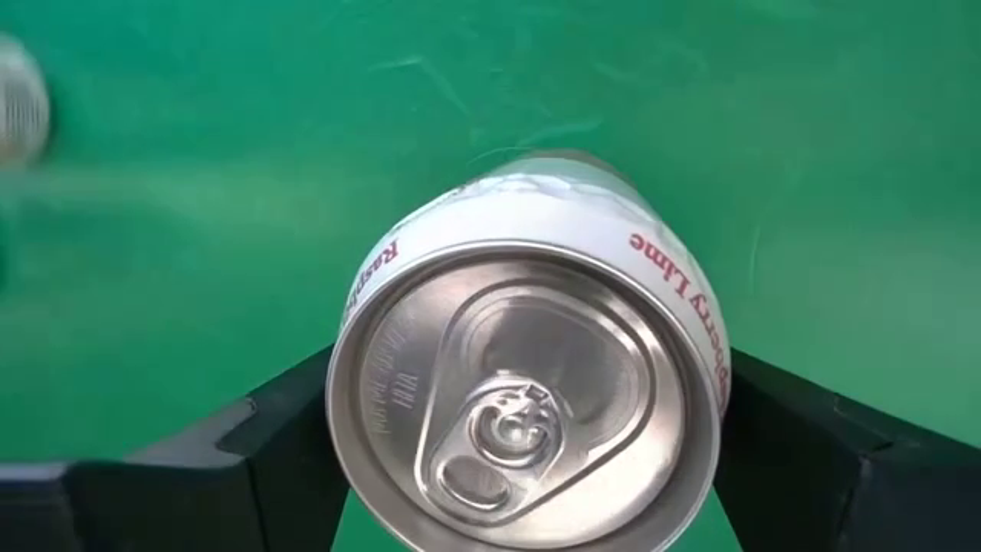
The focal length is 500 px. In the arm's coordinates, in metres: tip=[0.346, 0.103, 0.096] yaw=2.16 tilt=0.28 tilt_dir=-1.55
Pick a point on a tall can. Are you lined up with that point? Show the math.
Tall can: at (529, 373)
Going straight down, the gripper lands at: (536, 358)
Offset right in the image ~ 0.003 m
Offset up in the image ~ 0.010 m (measured in the arm's xy plane; from this camera angle, the point appears below the landing spot)
Image right, in the arm's axes = (cos(yaw), sin(yaw)) = (cos(2.16), sin(2.16)) = (-0.556, 0.831)
Image up, in the arm's axes = (-sin(yaw), cos(yaw)) = (-0.831, -0.556)
Move = offset right * image right + offset up * image up = 0.003 * (-0.556, 0.831) + 0.010 * (-0.831, -0.556) = (-0.010, -0.003) m
Goal = tip + move = (0.346, 0.103) + (-0.010, -0.003) = (0.336, 0.100) m
Distance to move = sqrt((-0.010)**2 + (-0.003)**2) = 0.010 m
Lined up (within 0.02 m)? 0.010 < 0.02, so yes
